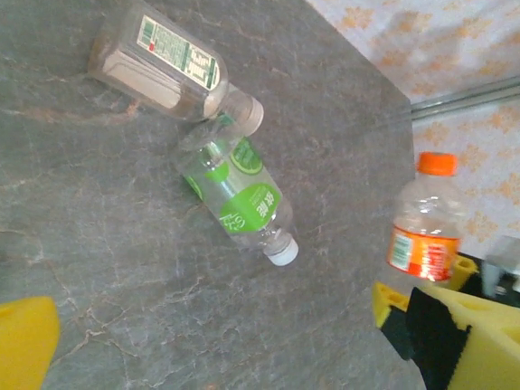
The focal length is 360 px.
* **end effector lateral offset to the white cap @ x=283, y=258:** 5.3 cm to the right
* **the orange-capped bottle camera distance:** 31.0 cm
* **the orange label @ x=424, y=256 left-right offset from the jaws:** 17.1 cm to the right
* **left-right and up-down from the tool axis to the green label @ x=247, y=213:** 1.4 cm to the right, then 9.5 cm down
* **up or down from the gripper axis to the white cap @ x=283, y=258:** down
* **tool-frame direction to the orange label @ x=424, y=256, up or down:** down
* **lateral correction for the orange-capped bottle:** 17.5 cm to the right
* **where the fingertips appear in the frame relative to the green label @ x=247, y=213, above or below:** below
